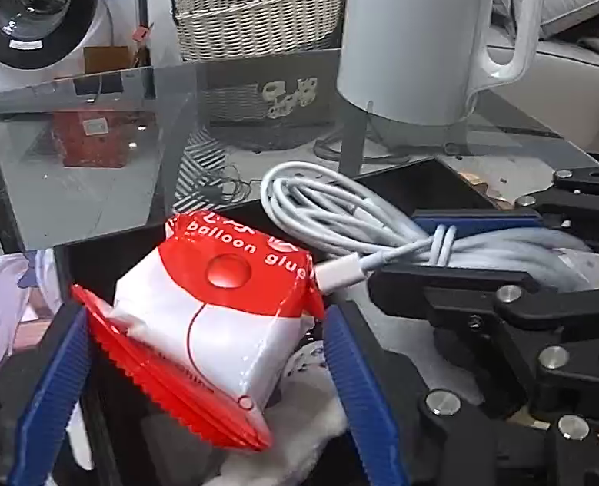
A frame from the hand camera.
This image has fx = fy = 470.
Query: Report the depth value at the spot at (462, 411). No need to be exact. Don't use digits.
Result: Seventy-nine millimetres
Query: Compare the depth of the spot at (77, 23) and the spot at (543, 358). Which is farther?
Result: The spot at (77, 23)
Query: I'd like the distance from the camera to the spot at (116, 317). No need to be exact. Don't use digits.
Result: One hundred six millimetres
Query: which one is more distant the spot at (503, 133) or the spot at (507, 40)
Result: The spot at (507, 40)
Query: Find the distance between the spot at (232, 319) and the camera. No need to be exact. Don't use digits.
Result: One hundred eight millimetres
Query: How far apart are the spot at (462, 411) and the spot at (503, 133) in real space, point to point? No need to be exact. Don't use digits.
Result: Four hundred twenty-four millimetres
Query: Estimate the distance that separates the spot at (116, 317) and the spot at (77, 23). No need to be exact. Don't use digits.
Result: One thousand one hundred ninety-seven millimetres
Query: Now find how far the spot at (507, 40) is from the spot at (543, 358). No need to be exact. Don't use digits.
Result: One thousand two hundred ninety-six millimetres
